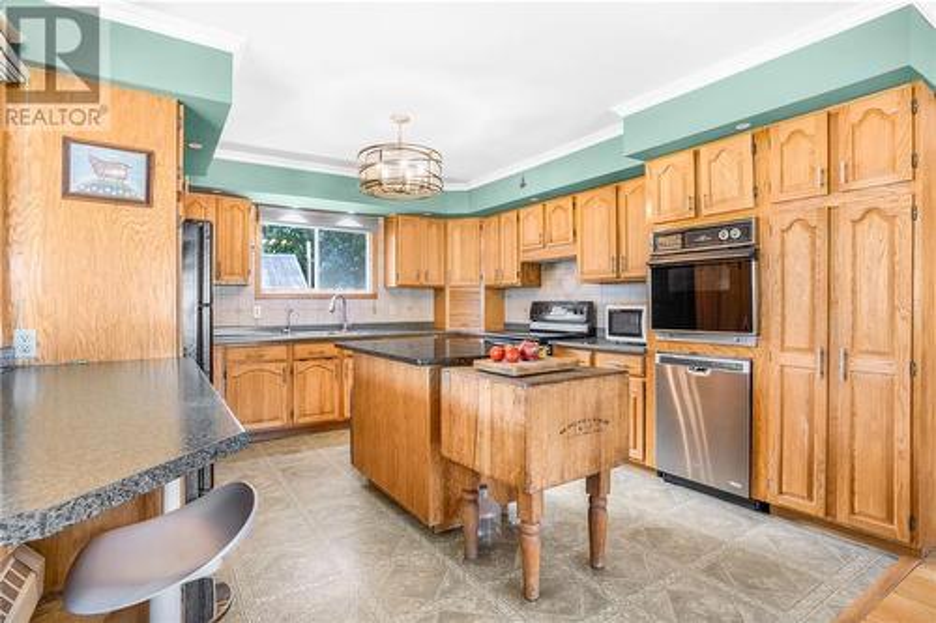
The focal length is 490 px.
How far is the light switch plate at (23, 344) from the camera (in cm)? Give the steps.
Opposite edges: (25, 328), (25, 360)
Actual span: about 13.1 cm
Span in pixels = 360 - 328 = 32 px
Depth = focal length * actual span / span in pixels = 490 * 13.1 / 32 = 200.6 cm
